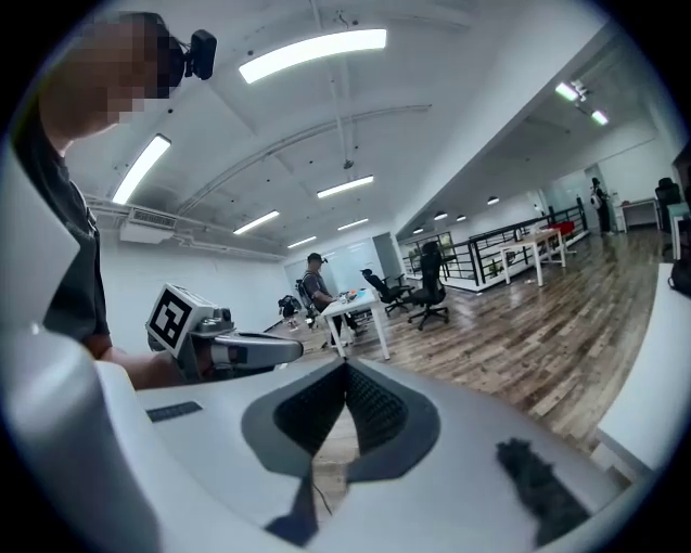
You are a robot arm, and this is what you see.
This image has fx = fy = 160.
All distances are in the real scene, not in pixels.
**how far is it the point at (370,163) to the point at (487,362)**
4.48 meters

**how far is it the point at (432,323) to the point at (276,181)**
4.21 meters

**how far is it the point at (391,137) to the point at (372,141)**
0.41 meters

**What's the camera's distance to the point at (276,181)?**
3.28 meters

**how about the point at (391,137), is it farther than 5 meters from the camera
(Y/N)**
N

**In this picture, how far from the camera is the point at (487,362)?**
1.03 meters

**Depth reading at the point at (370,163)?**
3.61 meters

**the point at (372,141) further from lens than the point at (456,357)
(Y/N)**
Y

